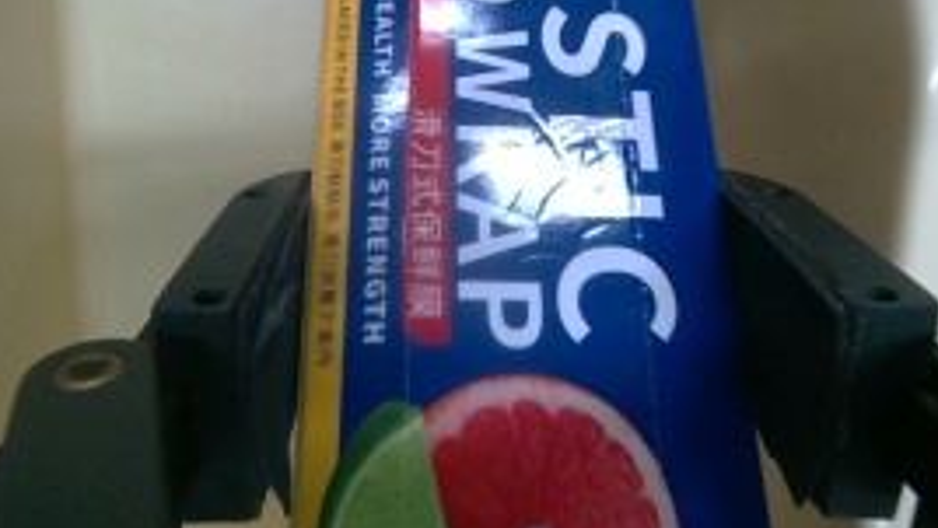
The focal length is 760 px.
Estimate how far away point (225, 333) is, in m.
0.069
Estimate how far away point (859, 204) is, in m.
0.083
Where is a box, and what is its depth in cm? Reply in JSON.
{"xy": [526, 445], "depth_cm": 8.1}
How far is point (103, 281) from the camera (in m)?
0.228
